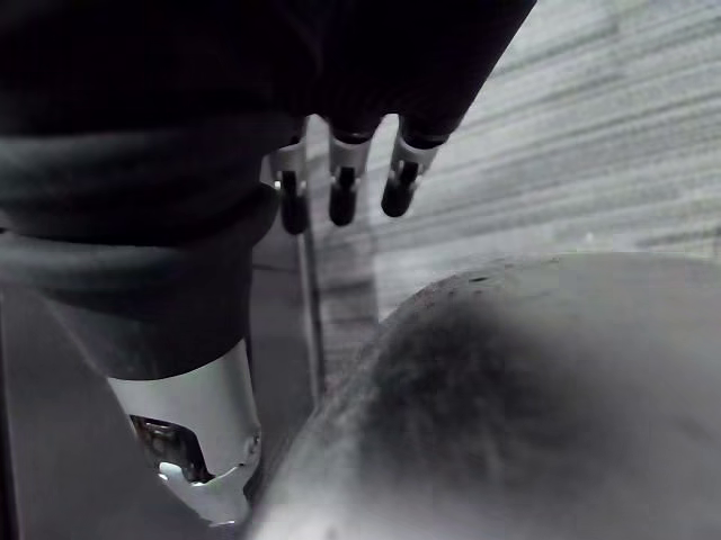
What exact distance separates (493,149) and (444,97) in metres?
0.544

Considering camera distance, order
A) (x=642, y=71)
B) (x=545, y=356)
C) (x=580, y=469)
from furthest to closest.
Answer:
1. (x=642, y=71)
2. (x=545, y=356)
3. (x=580, y=469)

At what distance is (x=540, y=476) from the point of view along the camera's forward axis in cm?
6.5

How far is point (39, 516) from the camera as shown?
216 mm

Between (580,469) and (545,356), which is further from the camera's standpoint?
(545,356)

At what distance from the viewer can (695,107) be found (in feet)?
1.383

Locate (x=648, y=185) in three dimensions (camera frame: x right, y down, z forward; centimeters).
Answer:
(39.8, -13.1, 45.0)

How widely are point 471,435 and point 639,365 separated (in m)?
0.047

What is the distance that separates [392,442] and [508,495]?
1.01 inches

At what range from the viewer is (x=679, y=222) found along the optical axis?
43.2cm

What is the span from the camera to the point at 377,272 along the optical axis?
2.144ft

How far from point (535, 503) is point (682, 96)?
0.610m

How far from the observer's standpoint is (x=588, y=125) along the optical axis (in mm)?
483

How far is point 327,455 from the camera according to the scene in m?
0.085

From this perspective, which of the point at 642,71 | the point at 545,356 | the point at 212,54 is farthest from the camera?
the point at 642,71

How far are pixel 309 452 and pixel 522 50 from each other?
0.658 m

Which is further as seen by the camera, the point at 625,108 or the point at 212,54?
the point at 625,108

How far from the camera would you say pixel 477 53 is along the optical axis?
0.065 metres

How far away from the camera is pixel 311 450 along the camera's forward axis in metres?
0.087

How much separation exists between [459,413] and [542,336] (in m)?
0.035

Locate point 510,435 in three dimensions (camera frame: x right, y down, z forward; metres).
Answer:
(0.035, 0.033, 0.074)

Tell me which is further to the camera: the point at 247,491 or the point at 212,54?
the point at 247,491

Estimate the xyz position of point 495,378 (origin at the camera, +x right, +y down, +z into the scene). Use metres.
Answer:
(0.038, 0.025, 0.088)
